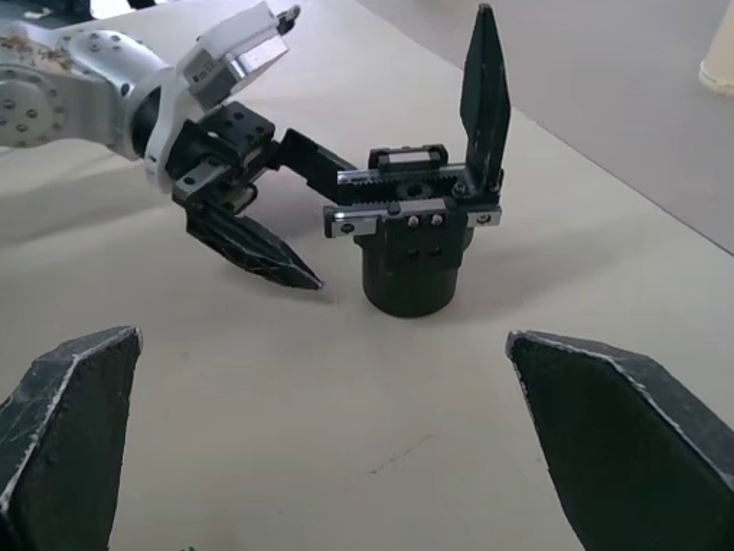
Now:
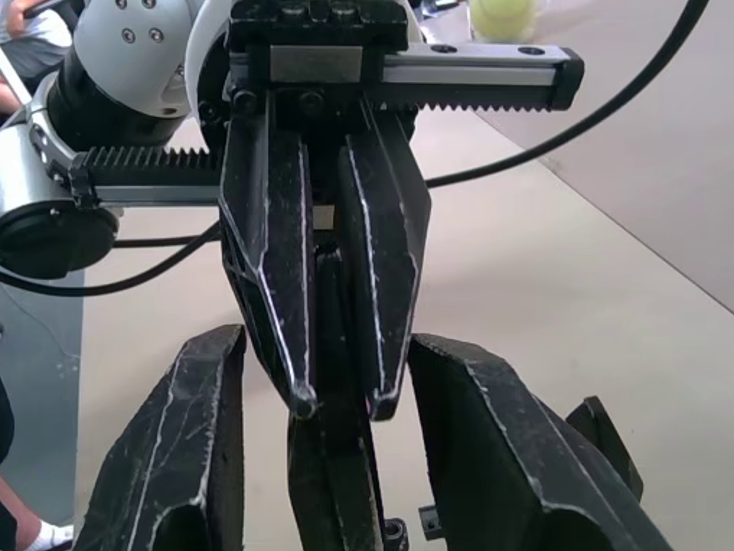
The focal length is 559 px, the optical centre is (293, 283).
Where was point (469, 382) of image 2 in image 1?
on the gripper
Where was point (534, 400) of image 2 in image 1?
on the gripper
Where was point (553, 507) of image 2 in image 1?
on the gripper
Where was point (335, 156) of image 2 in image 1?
moved
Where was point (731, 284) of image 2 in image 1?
[658, 183]
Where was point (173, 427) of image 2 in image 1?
on the gripper
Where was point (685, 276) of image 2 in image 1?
[617, 176]
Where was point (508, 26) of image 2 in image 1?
out of view
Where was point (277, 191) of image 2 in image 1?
moved
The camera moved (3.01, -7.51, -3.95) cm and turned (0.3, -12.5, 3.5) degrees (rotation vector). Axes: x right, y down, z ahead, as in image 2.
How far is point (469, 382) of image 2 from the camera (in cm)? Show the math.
Same point in image 1: it moves with the camera, so can't triangulate
Estimated depth ≈ 7.5 cm
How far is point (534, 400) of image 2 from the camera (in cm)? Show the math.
Same point in image 1: it moves with the camera, so can't triangulate
Estimated depth ≈ 7.1 cm
